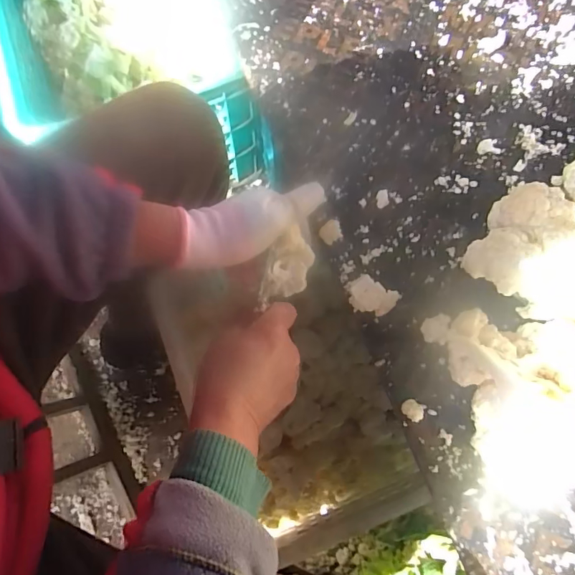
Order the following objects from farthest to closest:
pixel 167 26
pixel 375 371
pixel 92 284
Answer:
pixel 167 26, pixel 375 371, pixel 92 284

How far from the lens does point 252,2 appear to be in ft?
1.815

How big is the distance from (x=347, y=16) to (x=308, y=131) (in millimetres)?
175

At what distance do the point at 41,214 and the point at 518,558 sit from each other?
445 millimetres

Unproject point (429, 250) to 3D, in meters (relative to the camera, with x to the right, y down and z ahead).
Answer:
(0.141, -0.037, 0.446)

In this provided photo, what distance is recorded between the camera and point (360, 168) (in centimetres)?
47.5

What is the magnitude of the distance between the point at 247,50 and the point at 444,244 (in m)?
0.323

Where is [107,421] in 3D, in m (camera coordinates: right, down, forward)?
(-0.288, 0.214, 0.718)

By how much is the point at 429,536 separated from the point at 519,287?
1.556ft

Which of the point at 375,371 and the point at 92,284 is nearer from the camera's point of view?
the point at 92,284

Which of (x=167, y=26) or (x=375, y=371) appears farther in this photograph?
(x=167, y=26)

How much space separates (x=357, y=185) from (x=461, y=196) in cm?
10.7

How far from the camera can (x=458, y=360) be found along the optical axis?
0.374m

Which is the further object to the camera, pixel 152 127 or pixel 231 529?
pixel 152 127

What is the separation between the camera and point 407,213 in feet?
1.503

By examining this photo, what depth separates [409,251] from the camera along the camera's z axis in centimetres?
44.6

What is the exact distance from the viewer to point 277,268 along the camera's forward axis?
39.7cm

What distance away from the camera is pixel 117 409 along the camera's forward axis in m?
0.744

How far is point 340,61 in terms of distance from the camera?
0.528 m

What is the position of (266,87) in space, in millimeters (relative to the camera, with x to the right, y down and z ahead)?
(-24, -229, 511)

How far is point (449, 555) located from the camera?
0.627 m

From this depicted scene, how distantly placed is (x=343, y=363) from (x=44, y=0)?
85.0 cm

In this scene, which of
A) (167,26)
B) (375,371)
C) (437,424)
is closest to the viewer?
(437,424)
